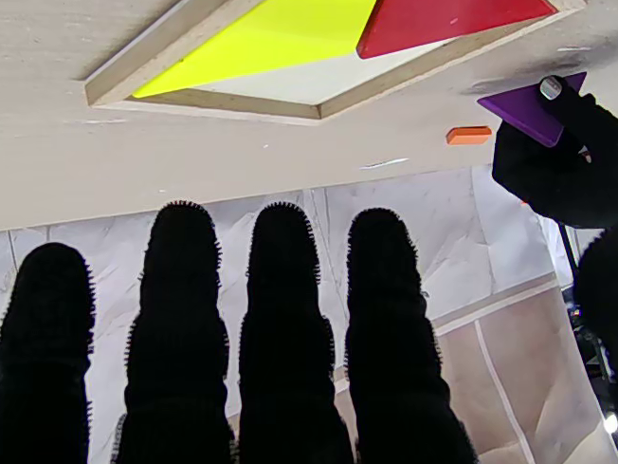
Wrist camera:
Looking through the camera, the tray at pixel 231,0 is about 6 inches away.
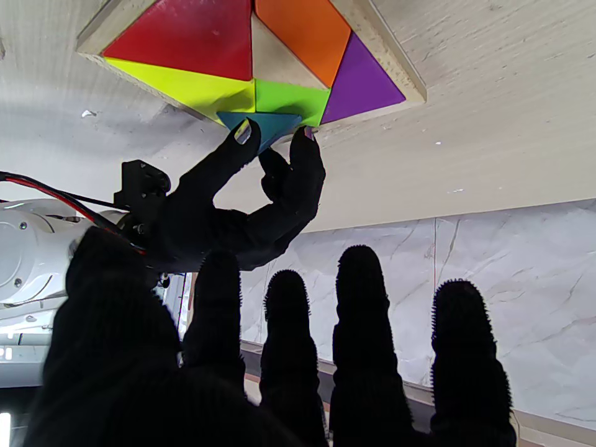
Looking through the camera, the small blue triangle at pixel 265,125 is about 9 inches away.
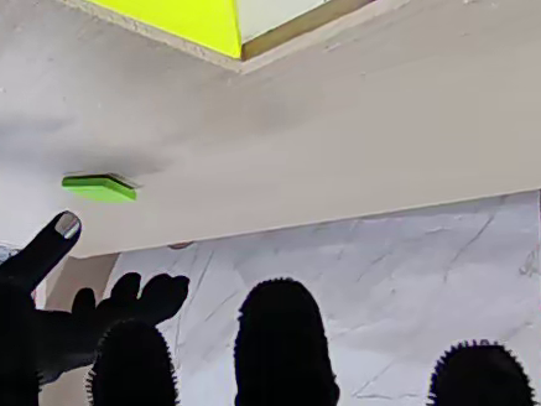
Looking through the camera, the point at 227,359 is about 32 inches away.
